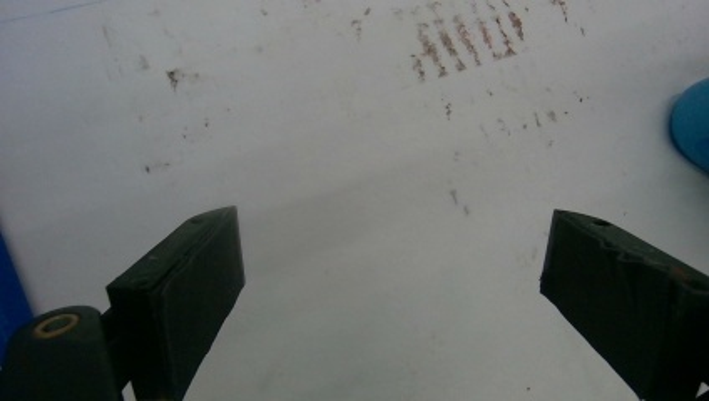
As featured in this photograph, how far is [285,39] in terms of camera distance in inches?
6.80

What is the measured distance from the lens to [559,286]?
0.09 meters

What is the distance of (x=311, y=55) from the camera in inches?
6.89

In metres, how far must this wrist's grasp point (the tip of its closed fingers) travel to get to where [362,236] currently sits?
0.06

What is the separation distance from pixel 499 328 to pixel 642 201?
11.8cm

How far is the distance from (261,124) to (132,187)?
61 millimetres

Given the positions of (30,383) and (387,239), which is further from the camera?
(387,239)

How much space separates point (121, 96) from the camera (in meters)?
0.16

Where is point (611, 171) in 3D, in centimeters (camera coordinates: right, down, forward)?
(14.8, -1.7, 20.8)

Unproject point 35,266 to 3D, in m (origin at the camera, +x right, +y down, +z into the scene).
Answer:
(-0.129, 0.026, 0.145)

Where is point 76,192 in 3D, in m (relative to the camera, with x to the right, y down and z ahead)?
(-0.116, -0.003, 0.150)

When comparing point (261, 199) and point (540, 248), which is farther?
point (540, 248)

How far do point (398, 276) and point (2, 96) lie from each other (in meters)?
0.18

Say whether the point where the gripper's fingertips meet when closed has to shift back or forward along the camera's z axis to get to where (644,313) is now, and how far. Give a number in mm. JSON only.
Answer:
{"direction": "back", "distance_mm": 50}

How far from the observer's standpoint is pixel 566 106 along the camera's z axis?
0.669 ft

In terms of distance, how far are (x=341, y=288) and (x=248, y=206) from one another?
0.188 ft

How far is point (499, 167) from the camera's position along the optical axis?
0.631 feet

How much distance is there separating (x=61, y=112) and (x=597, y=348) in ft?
0.66

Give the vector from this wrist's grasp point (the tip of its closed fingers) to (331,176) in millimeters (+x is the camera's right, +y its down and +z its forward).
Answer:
(-21, -19, 60)

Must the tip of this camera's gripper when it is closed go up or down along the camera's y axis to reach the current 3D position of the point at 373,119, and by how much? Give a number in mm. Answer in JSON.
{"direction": "up", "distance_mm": 48}

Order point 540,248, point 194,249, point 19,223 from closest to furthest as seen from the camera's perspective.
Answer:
point 194,249 < point 19,223 < point 540,248

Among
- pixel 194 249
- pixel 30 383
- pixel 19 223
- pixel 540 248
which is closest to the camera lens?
pixel 30 383

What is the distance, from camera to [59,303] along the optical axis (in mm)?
146

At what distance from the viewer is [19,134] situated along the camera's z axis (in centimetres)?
14.7

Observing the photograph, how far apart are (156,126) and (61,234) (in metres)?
0.06

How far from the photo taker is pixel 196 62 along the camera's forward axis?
164 mm

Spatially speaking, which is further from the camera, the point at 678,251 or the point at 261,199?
the point at 678,251
